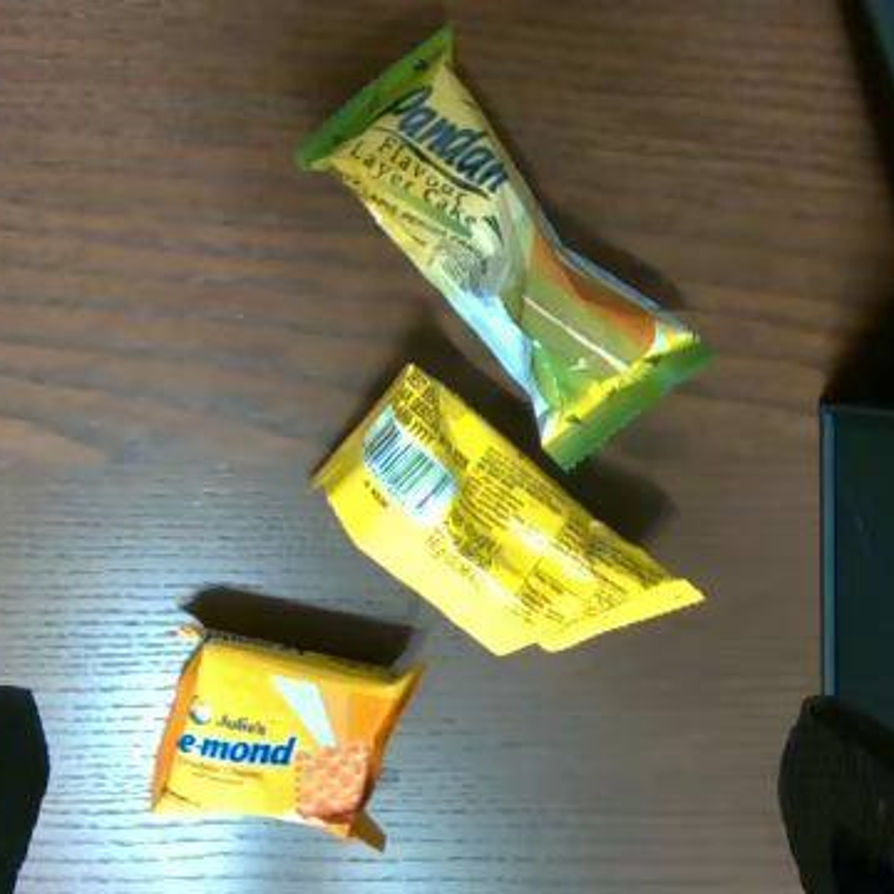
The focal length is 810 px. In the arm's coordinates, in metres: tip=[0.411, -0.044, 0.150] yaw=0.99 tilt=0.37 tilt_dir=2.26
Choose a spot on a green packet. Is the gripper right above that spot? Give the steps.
Green packet: at (587, 343)
Where the gripper would land: (349, 515)
Gap right in the image ≈ 0.064 m
Gap up in the image ≈ 0.049 m
Image right, in the arm's axes = (cos(yaw), sin(yaw)) = (cos(0.99), sin(0.99)) = (0.549, 0.836)
Image up, in the arm's axes = (-sin(yaw), cos(yaw)) = (-0.836, 0.549)
Move = gap right × image right + gap up × image up = 0.064 × (0.549, 0.836) + 0.049 × (-0.836, 0.549) = (-0.006, 0.080) m
Goal = tip + move = (0.411, -0.044) + (-0.006, 0.080) = (0.405, 0.036) m
Length of the move = √((-0.006)² + 0.080²) = 0.080 m
Lined up (within 0.02 m)? 0.080 ≥ 0.02, so no
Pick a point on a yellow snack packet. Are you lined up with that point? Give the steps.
Yellow snack packet: at (455, 512)
Where the gripper would land: (349, 515)
Gap right in the image ≈ 0.029 m
Gap up in the image ≈ 0.002 m
Image right, in the arm's axes = (cos(yaw), sin(yaw)) = (cos(0.99), sin(0.99)) = (0.549, 0.836)
Image up, in the arm's axes = (-sin(yaw), cos(yaw)) = (-0.836, 0.549)
Move = gap right × image right + gap up × image up = 0.029 × (0.549, 0.836) + 0.002 × (-0.836, 0.549) = (0.014, 0.025) m
Goal = tip + move = (0.411, -0.044) + (0.014, 0.025) = (0.425, -0.019) m
Length of the move = √(0.014² + 0.025²) = 0.029 m
Lined up (within 0.02 m)? 0.029 ≥ 0.02, so no
